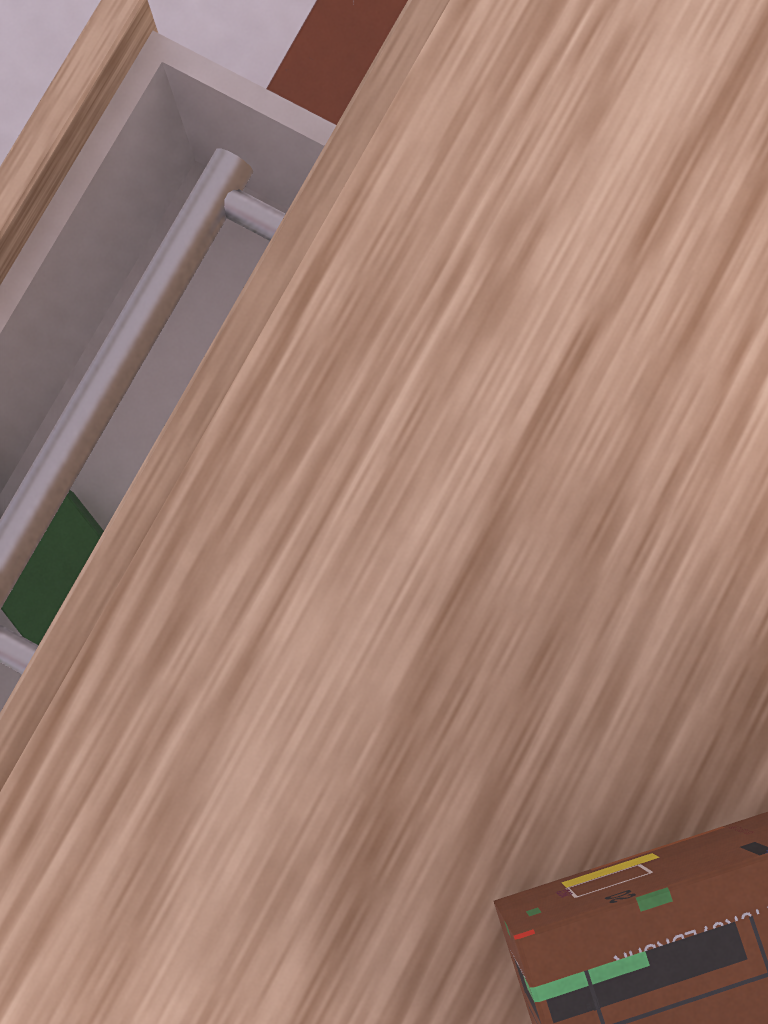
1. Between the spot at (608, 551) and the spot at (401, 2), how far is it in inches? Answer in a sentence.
The vector from the spot at (401, 2) to the spot at (608, 551) has a length of 30.7 inches.
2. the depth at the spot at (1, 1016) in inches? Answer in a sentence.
The spot at (1, 1016) is at a depth of 9.9 inches.
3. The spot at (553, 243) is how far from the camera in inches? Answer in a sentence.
From the lens, the spot at (553, 243) is about 10.7 inches away.
